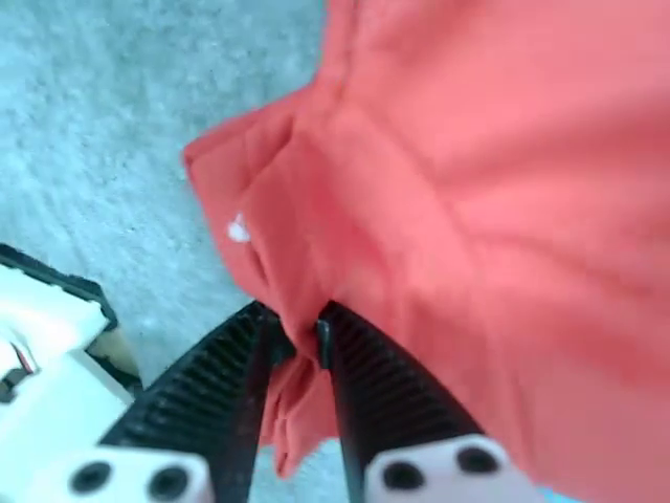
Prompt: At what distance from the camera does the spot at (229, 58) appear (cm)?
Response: Around 12.1 centimetres.

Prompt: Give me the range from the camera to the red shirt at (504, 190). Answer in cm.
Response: That's 11.9 centimetres.

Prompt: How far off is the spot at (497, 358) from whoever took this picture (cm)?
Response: Looks like 14.6 centimetres.

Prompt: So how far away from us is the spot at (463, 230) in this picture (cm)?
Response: Looks like 12.8 centimetres.

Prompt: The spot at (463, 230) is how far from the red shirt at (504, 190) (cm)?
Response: About 1.5 centimetres apart.

